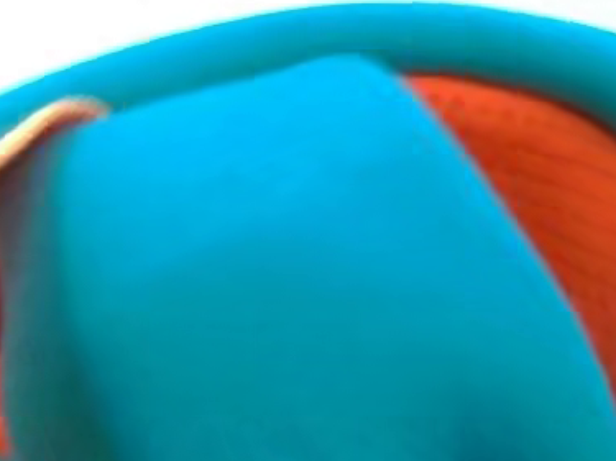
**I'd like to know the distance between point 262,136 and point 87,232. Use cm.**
I'd say 1.8 cm.

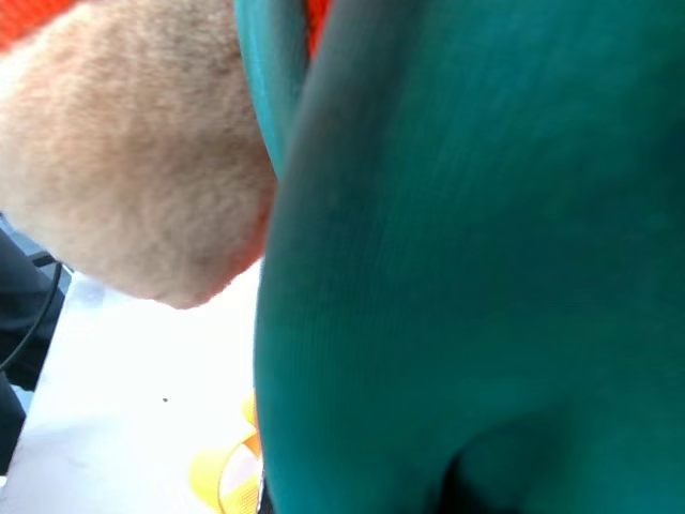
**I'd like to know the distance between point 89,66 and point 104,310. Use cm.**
I'd say 33.3 cm.

